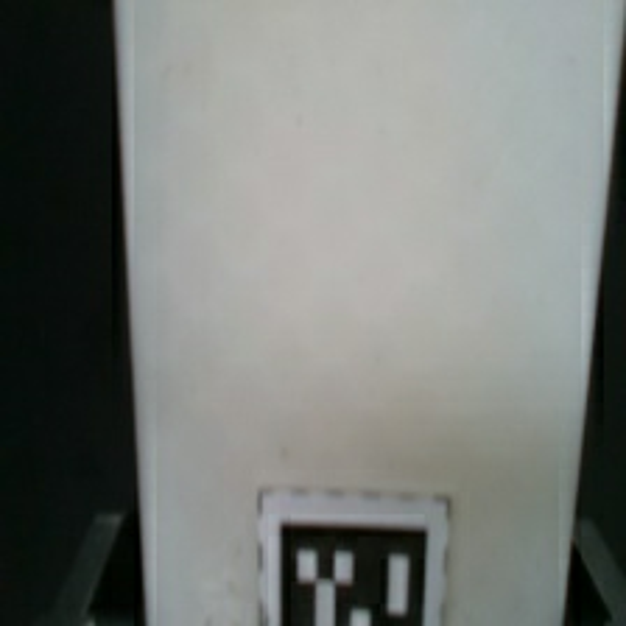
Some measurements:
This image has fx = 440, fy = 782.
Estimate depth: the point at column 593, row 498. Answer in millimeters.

approximately 248 millimeters

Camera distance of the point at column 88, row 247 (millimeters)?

approximately 223 millimeters

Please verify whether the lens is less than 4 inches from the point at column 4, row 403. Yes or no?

no

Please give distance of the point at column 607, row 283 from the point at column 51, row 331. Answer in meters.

approximately 0.291 meters

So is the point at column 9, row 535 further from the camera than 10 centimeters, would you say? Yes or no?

yes

